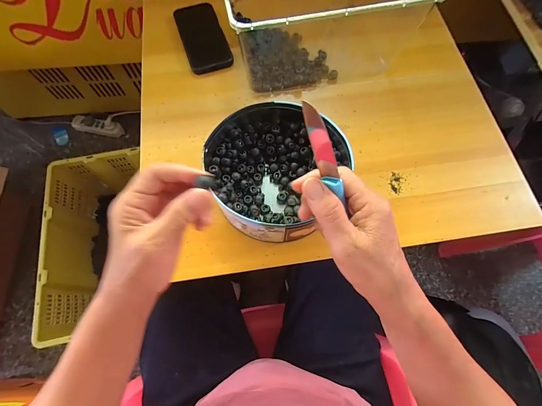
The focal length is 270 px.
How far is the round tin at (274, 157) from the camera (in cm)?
39.2
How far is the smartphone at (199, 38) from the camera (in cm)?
51.3
